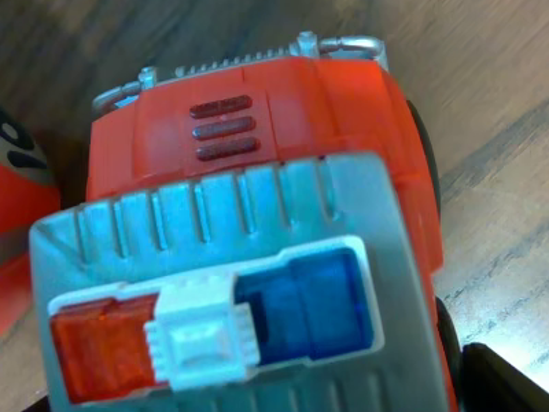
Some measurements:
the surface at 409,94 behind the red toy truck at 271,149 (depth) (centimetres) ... 4.2
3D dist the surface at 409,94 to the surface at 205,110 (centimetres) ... 5.8
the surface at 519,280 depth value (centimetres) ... 10.6
